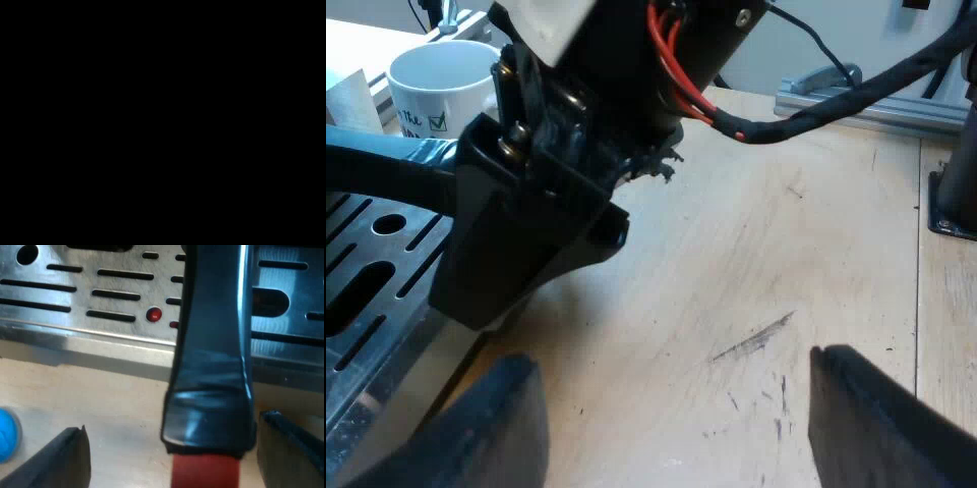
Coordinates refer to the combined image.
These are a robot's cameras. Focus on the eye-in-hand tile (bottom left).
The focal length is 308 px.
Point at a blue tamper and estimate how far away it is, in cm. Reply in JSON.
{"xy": [6, 440], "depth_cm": 25.5}
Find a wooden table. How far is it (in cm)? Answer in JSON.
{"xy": [101, 397], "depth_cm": 26.2}
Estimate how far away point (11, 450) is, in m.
0.26
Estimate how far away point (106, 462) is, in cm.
25.0
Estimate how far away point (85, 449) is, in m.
0.11
